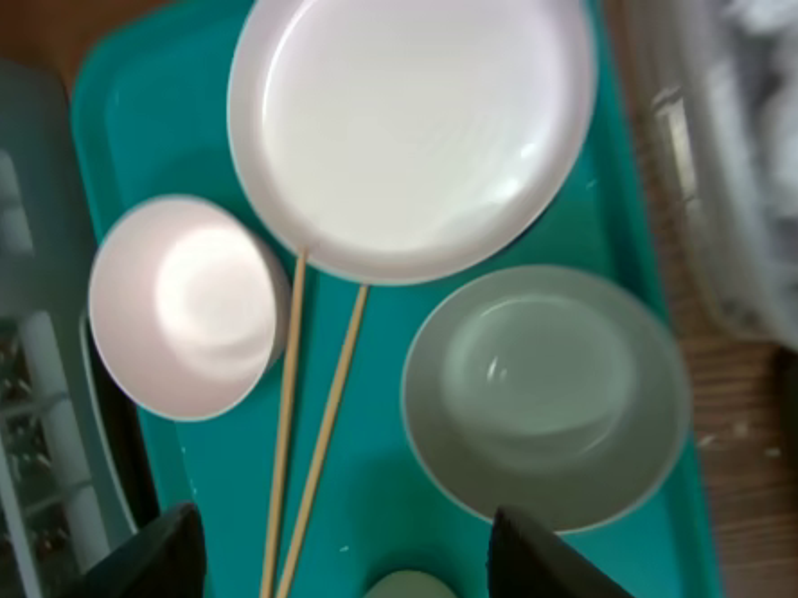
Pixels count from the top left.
What is the depth value of the chopstick near (362, 293)? -> 32.4cm
Tell me whether the bowl near (547, 397) is left or right of the end effector. -> Right
how far away is the bowl near (547, 397) from the camera in this shot -> 29.8cm
What's the lateral misalignment of the chopstick near (362, 293) relative to the jaws? -> Right by 0.9cm
